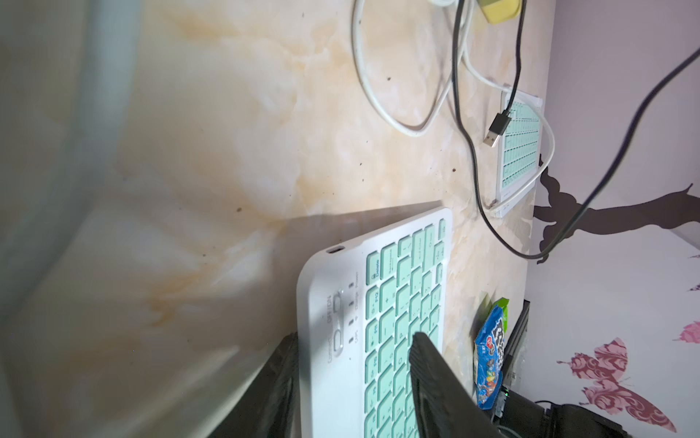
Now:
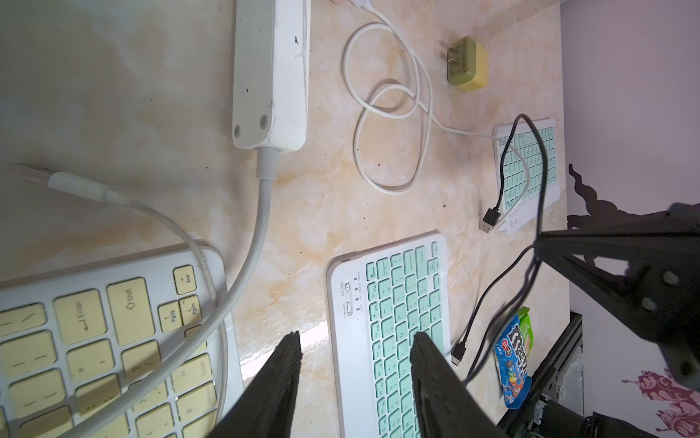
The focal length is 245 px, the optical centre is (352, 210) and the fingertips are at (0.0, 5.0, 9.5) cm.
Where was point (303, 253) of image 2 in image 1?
[243, 211]
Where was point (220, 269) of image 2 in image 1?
out of view
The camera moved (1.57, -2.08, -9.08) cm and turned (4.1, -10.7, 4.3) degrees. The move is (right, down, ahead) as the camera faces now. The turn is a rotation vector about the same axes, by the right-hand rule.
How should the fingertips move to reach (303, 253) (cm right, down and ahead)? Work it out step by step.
Match in image 1: (243, 211)
Lens distortion: small, but non-square pixels can throw off triangulation
Estimated depth ≈ 18.0 cm
Right of the camera ≈ -3.7 cm
Down from the camera ≈ 2.9 cm
From the fingertips = (right, down, depth) − fingertips = (-3.7, 2.9, 18.0) − (0.0, 5.0, 9.5) = (-3.7, -2.1, 8.5) cm
Is that point where the fingertips would close? no
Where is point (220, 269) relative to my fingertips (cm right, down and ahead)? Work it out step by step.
Match in image 1: out of view, so can't triangulate
Estimated depth ≈ 14.6 cm
Right of the camera ≈ -7.9 cm
Down from the camera ≈ 3.3 cm
From the fingertips = (right, down, depth) − fingertips = (-7.9, 3.3, 14.6) − (0.0, 5.0, 9.5) = (-7.9, -1.7, 5.1) cm
Is that point where the fingertips would close? no
